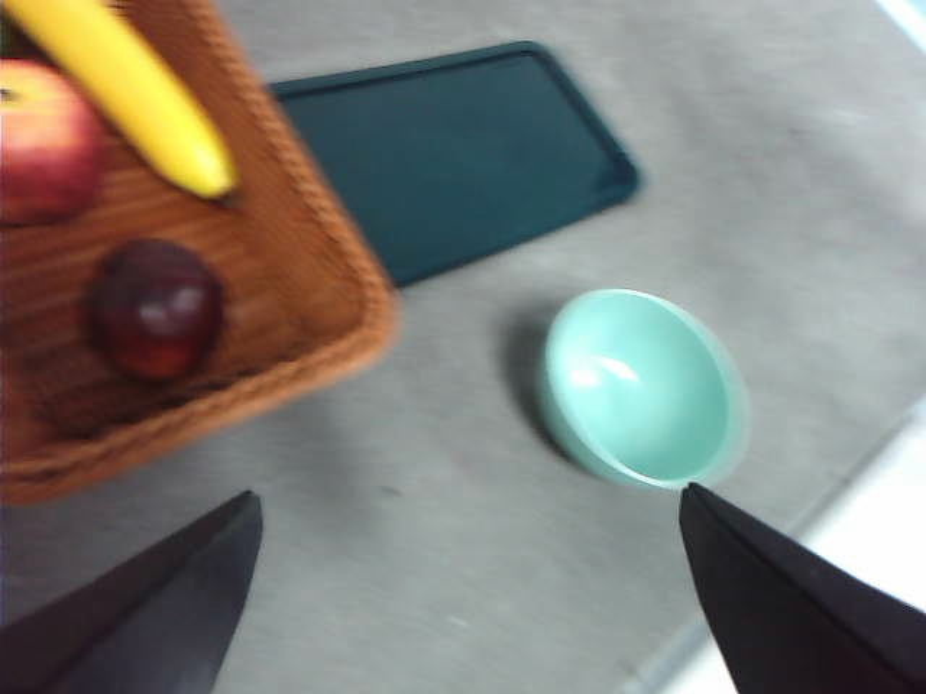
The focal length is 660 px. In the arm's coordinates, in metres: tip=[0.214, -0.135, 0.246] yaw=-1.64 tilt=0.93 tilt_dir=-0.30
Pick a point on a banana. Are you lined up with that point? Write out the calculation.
Banana: pixel (122, 87)
Spot straight below the gripper: (336, 651)
Gap right in the picture ≈ -0.143 m
Gap up in the picture ≈ 0.253 m
Picture right, in the arm's axes = (cos(yaw), sin(yaw)) = (cos(-1.64), sin(-1.64)) = (-0.069, -0.998)
Picture up, in the arm's axes = (-sin(yaw), cos(yaw)) = (0.998, -0.069)
Move = gap right × picture right + gap up × picture up = -0.143 × (-0.069, -0.998) + 0.253 × (0.998, -0.069) = (0.262, 0.125) m
New position = tip + move = (0.214, -0.135) + (0.262, 0.125) = (0.476, -0.010) m
Length of the move = √(0.262² + 0.125²) = 0.290 m
Lined up (within 0.02 m)? 0.290 ≥ 0.02, so no
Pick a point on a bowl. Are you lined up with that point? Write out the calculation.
Bowl: pixel (648, 388)
Spot straight below the gripper: (336, 651)
Gap right in the picture ≈ 0.188 m
Gap up in the picture ≈ 0.162 m
Picture right, in the arm's axes = (cos(yaw), sin(yaw)) = (cos(-1.64), sin(-1.64)) = (-0.069, -0.998)
Picture up, in the arm's axes = (-sin(yaw), cos(yaw)) = (0.998, -0.069)
Move = gap right × picture right + gap up × picture up = 0.188 × (-0.069, -0.998) + 0.162 × (0.998, -0.069) = (0.149, -0.199) m
New position = tip + move = (0.214, -0.135) + (0.149, -0.199) = (0.363, -0.334) m
Length of the move = √(0.149² + (-0.199)²) = 0.249 m
Lined up (within 0.02 m)? 0.249 ≥ 0.02, so no
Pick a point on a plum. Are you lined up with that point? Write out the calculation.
Plum: pixel (158, 308)
Spot straight below the gripper: (336, 651)
Gap right in the picture ≈ -0.098 m
Gap up in the picture ≈ 0.126 m
Picture right, in the arm's axes = (cos(yaw), sin(yaw)) = (cos(-1.64), sin(-1.64)) = (-0.069, -0.998)
Picture up, in the arm's axes = (-sin(yaw), cos(yaw)) = (0.998, -0.069)
Move = gap right × picture right + gap up × picture up = -0.098 × (-0.069, -0.998) + 0.126 × (0.998, -0.069) = (0.133, 0.089) m
New position = tip + move = (0.214, -0.135) + (0.133, 0.089) = (0.347, -0.046) m
Length of the move = √(0.133² + 0.089²) = 0.160 m
Lined up (within 0.02 m)? 0.160 ≥ 0.02, so no
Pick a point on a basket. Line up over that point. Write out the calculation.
Basket: pixel (297, 311)
Spot straight below the gripper: (336, 651)
Gap right in the picture ≈ -0.042 m
Gap up in the picture ≈ 0.169 m
Picture right, in the arm's axes = (cos(yaw), sin(yaw)) = (cos(-1.64), sin(-1.64)) = (-0.069, -0.998)
Picture up, in the arm's axes = (-sin(yaw), cos(yaw)) = (0.998, -0.069)
Move = gap right × picture right + gap up × picture up = -0.042 × (-0.069, -0.998) + 0.169 × (0.998, -0.069) = (0.172, 0.030) m
New position = tip + move = (0.214, -0.135) + (0.172, 0.030) = (0.386, -0.105) m
Length of the move = √(0.172² + 0.030²) = 0.175 m
Lined up to begin with (within 0.02 m)? 0.175 ≥ 0.02, so no
